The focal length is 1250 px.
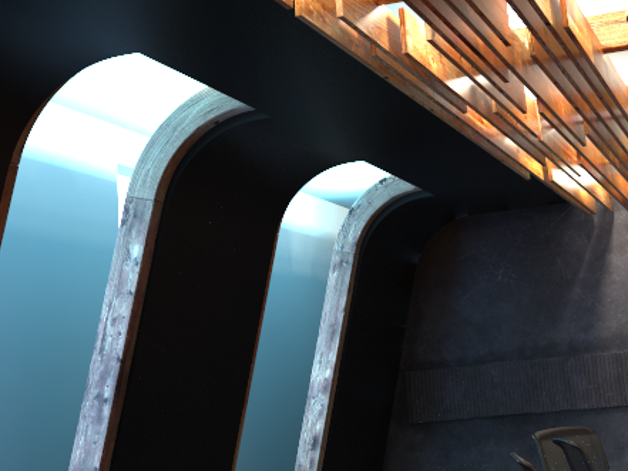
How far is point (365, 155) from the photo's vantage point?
8.07 meters

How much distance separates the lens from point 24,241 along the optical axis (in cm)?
783

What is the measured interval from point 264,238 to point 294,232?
3.82 m

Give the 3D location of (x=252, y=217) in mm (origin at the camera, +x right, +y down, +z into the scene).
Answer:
(-384, -124, 7998)

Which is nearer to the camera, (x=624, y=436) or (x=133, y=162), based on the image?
(x=133, y=162)

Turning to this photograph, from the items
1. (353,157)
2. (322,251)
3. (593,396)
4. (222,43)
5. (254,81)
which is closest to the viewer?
(222,43)

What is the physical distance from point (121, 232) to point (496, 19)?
9.06ft

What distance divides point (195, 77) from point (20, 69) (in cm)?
92

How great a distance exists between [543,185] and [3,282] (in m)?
4.31

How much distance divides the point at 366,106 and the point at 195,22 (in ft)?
5.99

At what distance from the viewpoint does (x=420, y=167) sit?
8.61m

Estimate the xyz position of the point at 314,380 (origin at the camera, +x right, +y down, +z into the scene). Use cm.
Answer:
(1, 111, 996)

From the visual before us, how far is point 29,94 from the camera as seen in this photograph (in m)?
5.46

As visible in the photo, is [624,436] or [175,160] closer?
[175,160]

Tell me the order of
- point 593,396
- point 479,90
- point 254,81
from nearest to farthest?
point 254,81 < point 479,90 < point 593,396

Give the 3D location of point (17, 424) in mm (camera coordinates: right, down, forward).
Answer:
(-1707, 1076, 7608)

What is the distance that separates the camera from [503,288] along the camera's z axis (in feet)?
36.6

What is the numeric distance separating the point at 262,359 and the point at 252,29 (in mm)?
6155

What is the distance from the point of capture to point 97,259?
8612 mm

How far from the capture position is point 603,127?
7454 millimetres

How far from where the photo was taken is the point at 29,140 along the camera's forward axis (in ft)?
26.1

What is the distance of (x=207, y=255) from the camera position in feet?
24.7

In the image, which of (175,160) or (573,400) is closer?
(175,160)
